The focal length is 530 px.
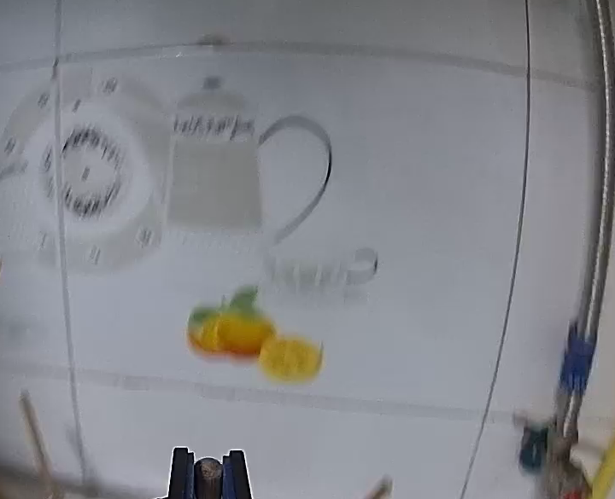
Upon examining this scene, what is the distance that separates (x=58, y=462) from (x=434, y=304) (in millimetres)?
346

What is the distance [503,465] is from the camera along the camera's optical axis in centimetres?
37.9

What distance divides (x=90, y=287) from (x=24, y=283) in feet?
0.197

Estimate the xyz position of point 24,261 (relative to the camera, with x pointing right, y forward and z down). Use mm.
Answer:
(-217, 366, 4)

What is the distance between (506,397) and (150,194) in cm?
29.8

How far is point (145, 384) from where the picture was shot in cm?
38.1

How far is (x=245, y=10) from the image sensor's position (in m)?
0.326

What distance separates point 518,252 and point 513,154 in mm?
66

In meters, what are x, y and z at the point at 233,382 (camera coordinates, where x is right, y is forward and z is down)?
(-0.054, 0.377, 0.098)

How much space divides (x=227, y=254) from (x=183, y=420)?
0.138 m

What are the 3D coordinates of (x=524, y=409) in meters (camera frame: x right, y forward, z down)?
(0.172, 0.368, 0.114)

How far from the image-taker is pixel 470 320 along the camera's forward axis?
359 millimetres

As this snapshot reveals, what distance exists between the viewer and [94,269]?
36.5 centimetres

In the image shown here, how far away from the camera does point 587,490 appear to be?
0.300m

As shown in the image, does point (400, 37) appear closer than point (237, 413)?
Yes

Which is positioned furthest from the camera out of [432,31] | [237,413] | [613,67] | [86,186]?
[237,413]

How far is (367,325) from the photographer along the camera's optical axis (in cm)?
36.3

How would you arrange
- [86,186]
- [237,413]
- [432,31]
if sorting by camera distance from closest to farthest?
[432,31] → [86,186] → [237,413]

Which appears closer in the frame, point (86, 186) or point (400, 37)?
point (400, 37)

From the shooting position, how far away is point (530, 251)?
1.139ft

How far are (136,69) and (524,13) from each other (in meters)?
0.270

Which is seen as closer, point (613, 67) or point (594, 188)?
point (613, 67)

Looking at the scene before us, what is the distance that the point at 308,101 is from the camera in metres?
0.336
